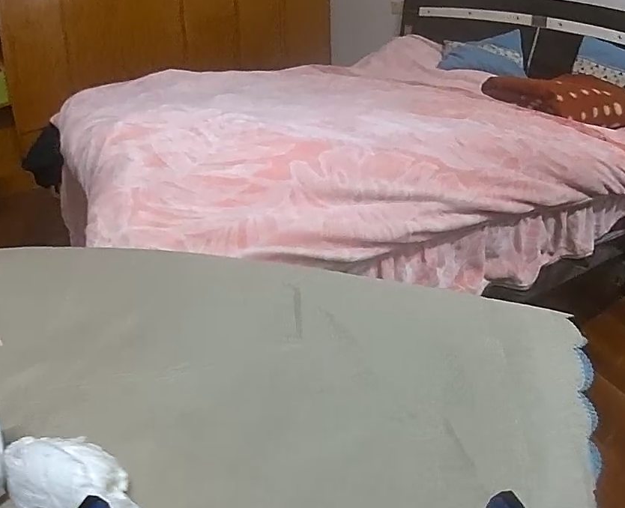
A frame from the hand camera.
Distance from the cloth located at (299,380) to the spot at (124,306)? Round it. Reply in plain English. I'd say 15 centimeters.
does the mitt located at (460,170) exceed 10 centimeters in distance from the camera There isn't a mitt in this view.
